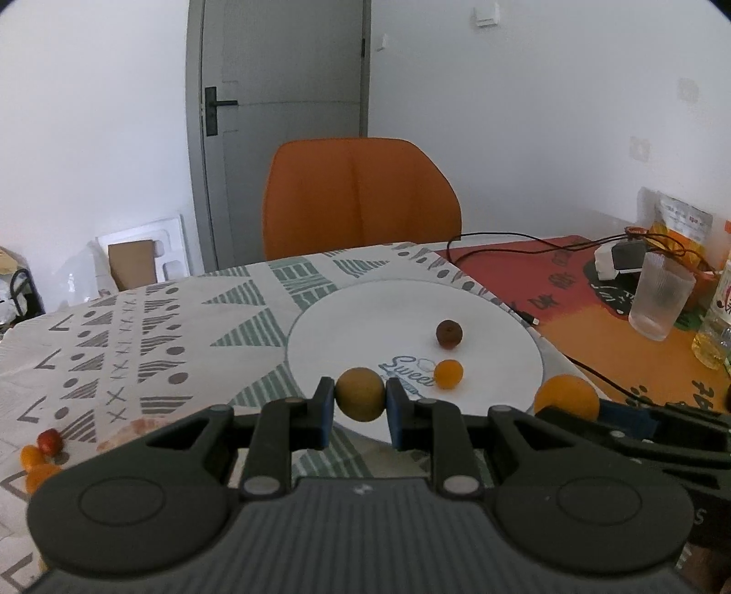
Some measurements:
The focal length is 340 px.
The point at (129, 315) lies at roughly 34.5 cm from the camera.
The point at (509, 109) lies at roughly 81.1 cm from the camera.
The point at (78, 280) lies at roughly 111.4 cm from the camera.
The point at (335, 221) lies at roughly 72.8 cm from the camera.
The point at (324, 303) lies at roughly 31.4 cm from the camera.
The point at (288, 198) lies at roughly 64.5 cm from the camera.
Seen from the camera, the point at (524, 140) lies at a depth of 80.4 cm.
